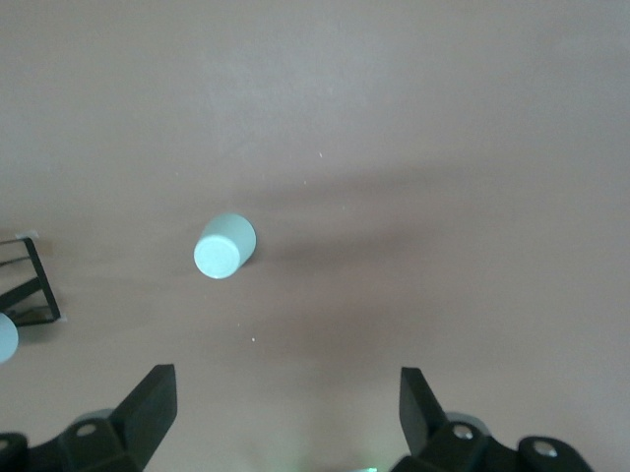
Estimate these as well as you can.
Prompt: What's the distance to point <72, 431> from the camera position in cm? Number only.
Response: 11.3

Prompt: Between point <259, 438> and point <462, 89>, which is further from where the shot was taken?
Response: point <259, 438>

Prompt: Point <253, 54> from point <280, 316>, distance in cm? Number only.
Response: 36.6

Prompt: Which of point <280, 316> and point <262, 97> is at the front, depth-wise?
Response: point <262, 97>

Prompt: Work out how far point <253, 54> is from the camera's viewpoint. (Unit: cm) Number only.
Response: 47.9

